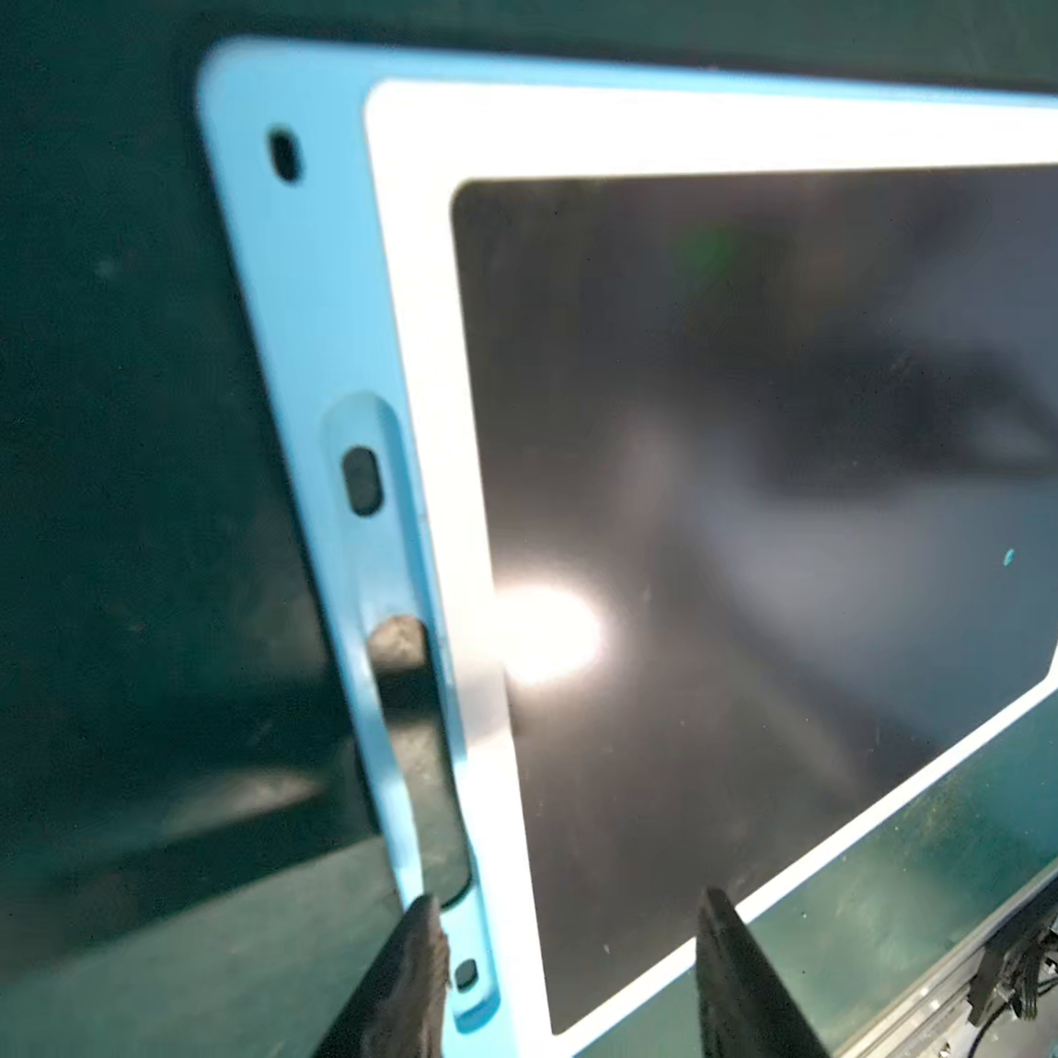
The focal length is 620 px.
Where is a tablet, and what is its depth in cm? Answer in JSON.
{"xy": [718, 358], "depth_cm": 10.6}
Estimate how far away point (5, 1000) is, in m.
0.082
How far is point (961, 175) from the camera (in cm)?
12.3
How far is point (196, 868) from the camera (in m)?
0.090
